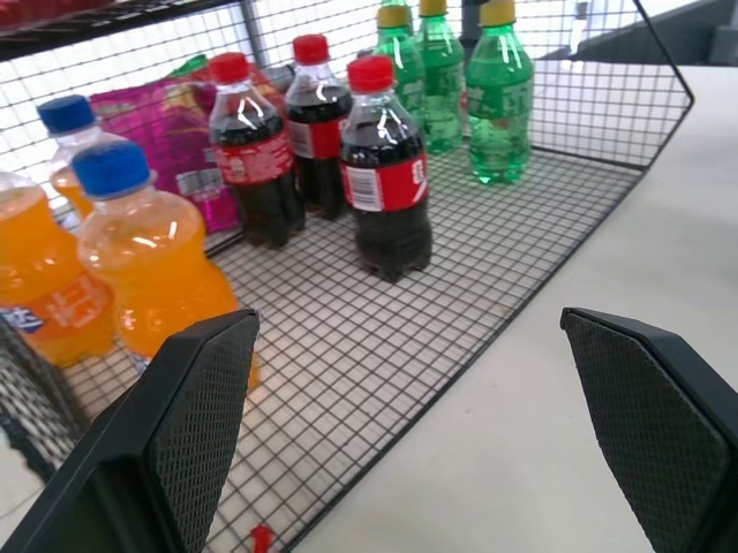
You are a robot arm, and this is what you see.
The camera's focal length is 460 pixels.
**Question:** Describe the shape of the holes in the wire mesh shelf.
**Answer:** The holes are small and four-sided, forming a regular grid.

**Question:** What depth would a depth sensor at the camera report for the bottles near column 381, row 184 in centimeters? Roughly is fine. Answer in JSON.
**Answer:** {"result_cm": 31}

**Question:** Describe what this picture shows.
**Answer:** A gripper with two dark fingers is open in front of a black wire mesh shelf holding bottles of orange, dark brown and green-bottled drinks, with colourful packaging behind them.

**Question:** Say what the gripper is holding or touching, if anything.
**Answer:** Nothing; it looks empty.

